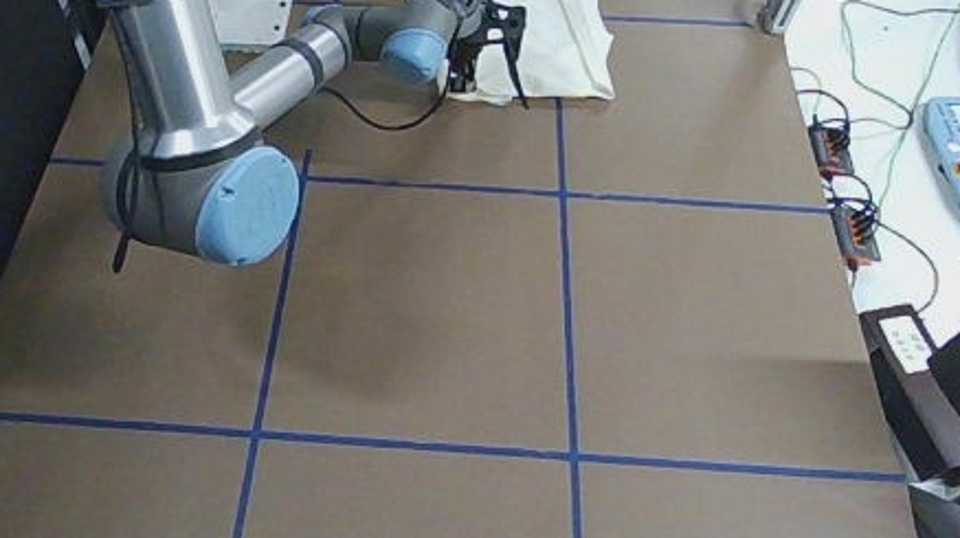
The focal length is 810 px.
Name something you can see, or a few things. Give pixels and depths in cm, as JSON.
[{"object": "orange black connector block", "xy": [831, 146], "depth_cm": 137.5}]
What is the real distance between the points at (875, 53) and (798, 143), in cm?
43.4
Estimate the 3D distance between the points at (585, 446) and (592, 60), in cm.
66.7
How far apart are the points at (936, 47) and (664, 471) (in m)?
1.098
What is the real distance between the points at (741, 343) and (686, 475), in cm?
20.7
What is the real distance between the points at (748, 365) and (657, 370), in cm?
12.1
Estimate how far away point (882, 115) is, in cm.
146.2
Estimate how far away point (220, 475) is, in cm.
99.1
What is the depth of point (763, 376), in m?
1.063
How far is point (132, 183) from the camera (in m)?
0.782
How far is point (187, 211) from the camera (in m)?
0.738
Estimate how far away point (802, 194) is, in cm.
123.2
